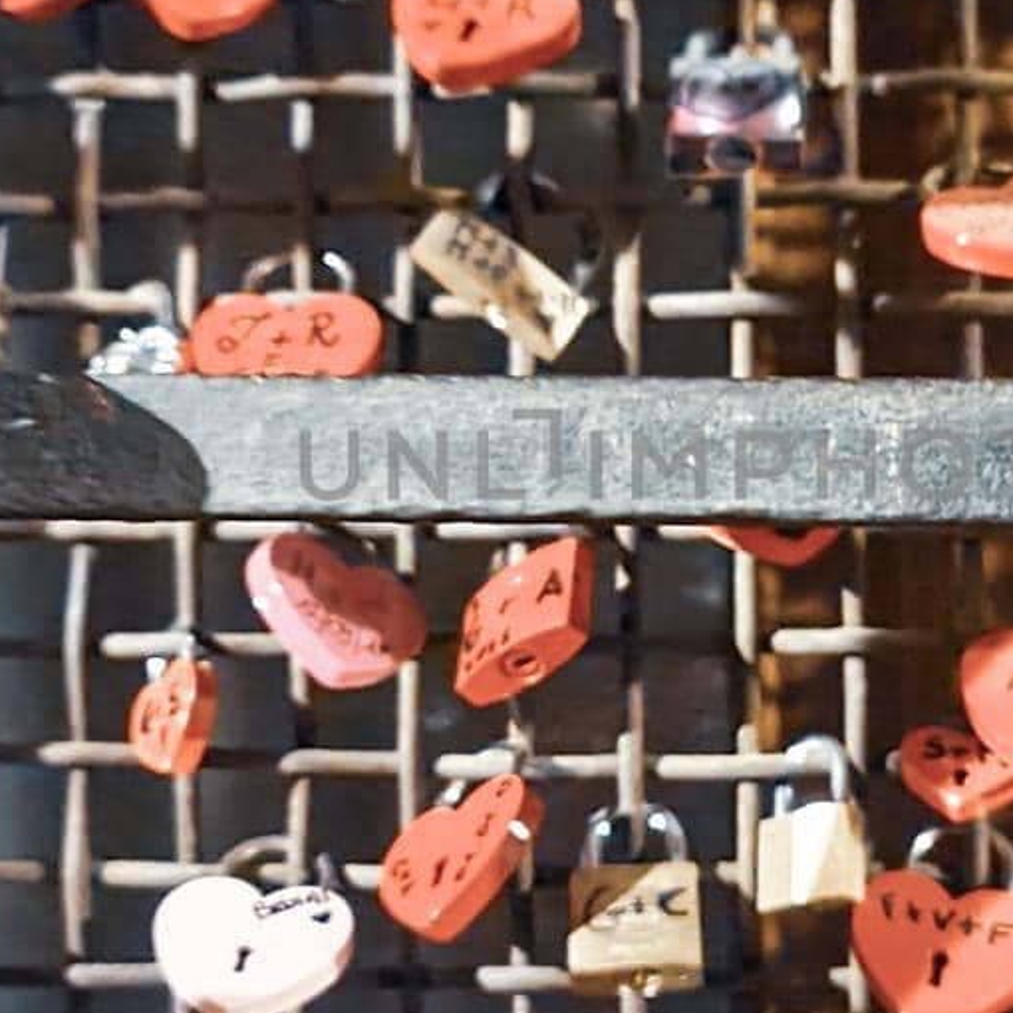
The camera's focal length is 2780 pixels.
1. Would you say pixel (392, 461) or pixel (692, 575) is farther from the camera?
pixel (692, 575)
2. Looking at this photo, what's the depth of the silver padlock at (636, 908)? Use centimeters.
54.6
3. Estimate the distance between the camera and the white heart-shaped padlock at (251, 948). Use centimeters.
55.5
4. What's the distance to pixel (984, 318) from the camera position? Use centimeters.
59.3
5. What is the direct line distance between the silver padlock at (636, 908) and the white heart-shaped padlock at (251, 948)? Use centimeters.
7.8
6. Next, the distance between pixel (692, 575) and pixel (495, 16). Use centimeters.
13.4
7. Could you estimate how far pixel (495, 16) is from the camera? Use centimeters.
56.1
8. Distance, pixel (392, 461) to pixel (984, 318)? Use centimeters.
26.5
